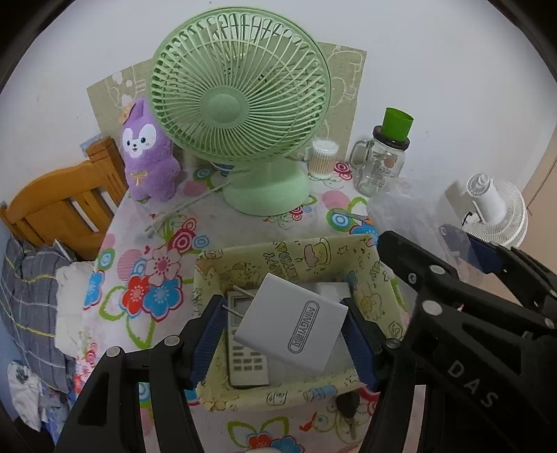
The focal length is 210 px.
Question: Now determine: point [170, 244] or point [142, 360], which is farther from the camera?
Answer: point [170, 244]

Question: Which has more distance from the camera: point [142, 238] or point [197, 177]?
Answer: point [197, 177]

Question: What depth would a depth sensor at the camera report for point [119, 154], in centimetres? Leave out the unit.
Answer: 38.9

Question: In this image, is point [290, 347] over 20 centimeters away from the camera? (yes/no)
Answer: no

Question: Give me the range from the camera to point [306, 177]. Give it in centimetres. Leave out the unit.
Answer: 42.7

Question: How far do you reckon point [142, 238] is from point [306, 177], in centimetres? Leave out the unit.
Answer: 35.0

